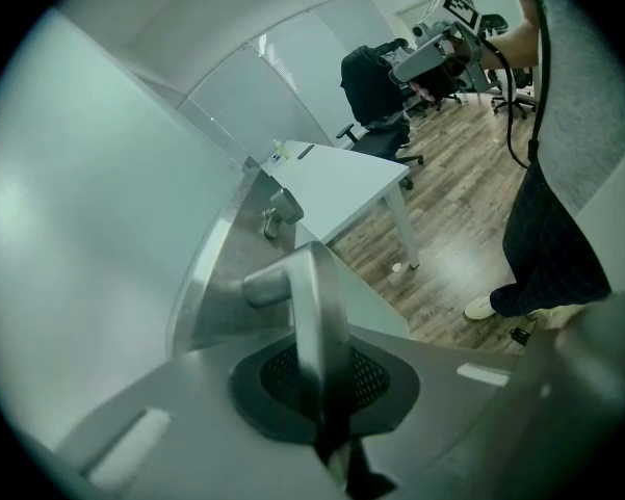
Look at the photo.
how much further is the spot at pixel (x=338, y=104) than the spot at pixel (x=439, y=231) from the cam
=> Approx. 97cm.
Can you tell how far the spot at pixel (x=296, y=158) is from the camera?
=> Approx. 114cm.
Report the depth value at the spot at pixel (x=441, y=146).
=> Approx. 112cm.
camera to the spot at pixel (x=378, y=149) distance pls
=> Approx. 99cm.
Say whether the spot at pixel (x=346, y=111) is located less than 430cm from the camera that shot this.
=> Yes.
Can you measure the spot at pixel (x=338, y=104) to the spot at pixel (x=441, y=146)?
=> Approx. 167cm.
